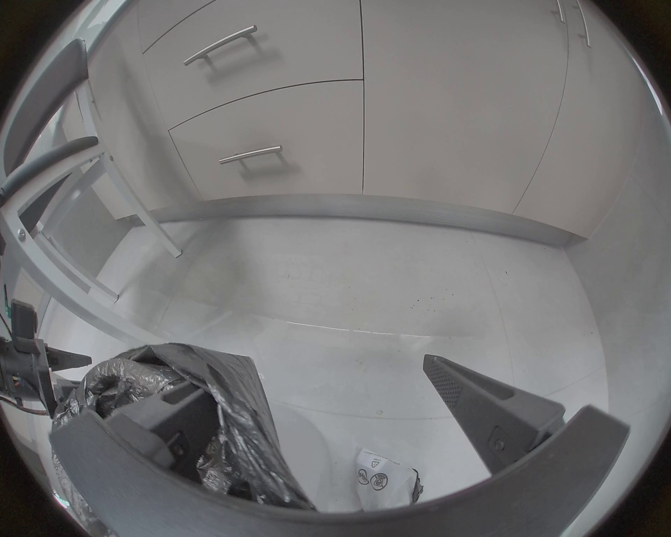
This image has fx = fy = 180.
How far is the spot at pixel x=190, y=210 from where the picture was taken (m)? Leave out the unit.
0.559
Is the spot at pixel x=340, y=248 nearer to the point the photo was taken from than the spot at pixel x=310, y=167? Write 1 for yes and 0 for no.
0
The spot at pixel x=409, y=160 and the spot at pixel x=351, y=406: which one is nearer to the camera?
spot at pixel x=351, y=406
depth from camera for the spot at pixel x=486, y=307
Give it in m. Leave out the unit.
0.311
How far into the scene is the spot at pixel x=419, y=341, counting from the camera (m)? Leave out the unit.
0.291
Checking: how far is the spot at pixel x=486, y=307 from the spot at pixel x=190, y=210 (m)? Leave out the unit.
0.957
